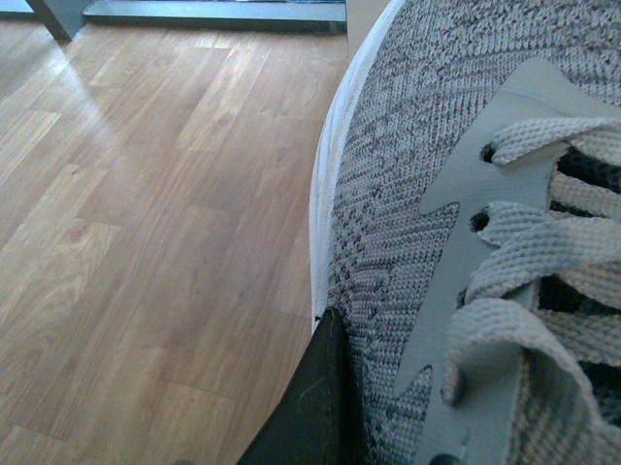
In camera coordinates, the spot at pixel 490,192 has a depth of 70 millimetres.
Comparing the spot at pixel 176,158 and the spot at pixel 166,93, the smaller distance from the camera belongs to the spot at pixel 176,158.
The spot at pixel 177,166 sits 776 millimetres from the camera.
